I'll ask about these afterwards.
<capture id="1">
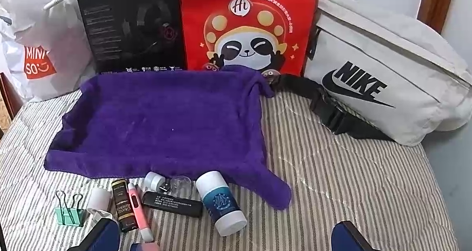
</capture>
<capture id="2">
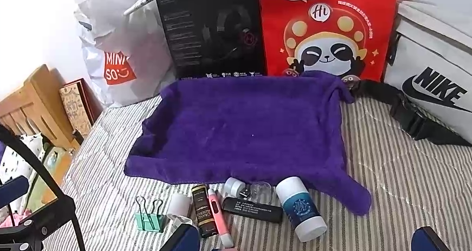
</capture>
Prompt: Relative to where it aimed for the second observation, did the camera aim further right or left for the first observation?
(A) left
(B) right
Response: B

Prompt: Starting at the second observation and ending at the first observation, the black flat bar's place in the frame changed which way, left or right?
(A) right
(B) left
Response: B

